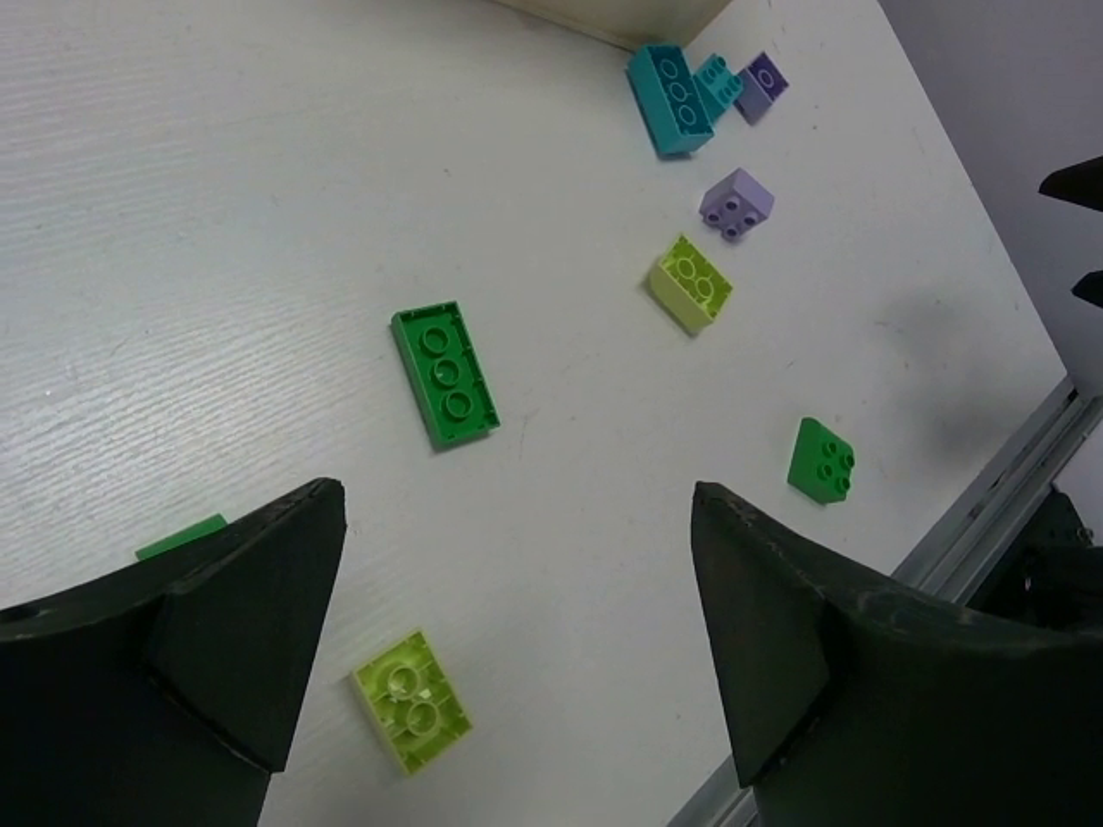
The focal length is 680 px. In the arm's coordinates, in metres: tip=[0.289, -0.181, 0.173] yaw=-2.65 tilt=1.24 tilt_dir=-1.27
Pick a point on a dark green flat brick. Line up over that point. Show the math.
Dark green flat brick: pixel (447, 374)
Where the gripper would land: (342, 560)
Offset right in the image ~ 0.040 m
Offset up in the image ~ 0.087 m
Image right, in the arm's axes = (cos(yaw), sin(yaw)) = (cos(-2.65), sin(-2.65)) = (-0.882, -0.472)
Image up, in the arm's axes = (-sin(yaw), cos(yaw)) = (0.472, -0.882)
Move = offset right * image right + offset up * image up = 0.040 * (-0.882, -0.472) + 0.087 * (0.472, -0.882) = (0.006, -0.096) m
Target = tip + move = (0.289, -0.181) + (0.006, -0.096) = (0.295, -0.277) m
Length of the move = sqrt(0.006**2 + (-0.096)**2) = 0.096 m
Already lined up (within 0.02 m)? 0.096 >= 0.02, so no
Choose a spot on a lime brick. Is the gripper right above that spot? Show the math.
Lime brick: pixel (414, 698)
Where the gripper would land: (342, 560)
Offset right in the image ~ 0.030 m
Offset up in the image ~ -0.055 m
Image right, in the arm's axes = (cos(yaw), sin(yaw)) = (cos(-2.65), sin(-2.65)) = (-0.882, -0.472)
Image up, in the arm's axes = (-sin(yaw), cos(yaw)) = (0.472, -0.882)
Move = offset right * image right + offset up * image up = 0.030 * (-0.882, -0.472) + (-0.055) * (0.472, -0.882) = (-0.052, 0.034) m
Target = tip + move = (0.289, -0.181) + (-0.052, 0.034) = (0.237, -0.147) m
Length of the move = sqrt((-0.052)**2 + 0.034**2) = 0.062 m
Lined up (within 0.02 m)? 0.062 >= 0.02, so no
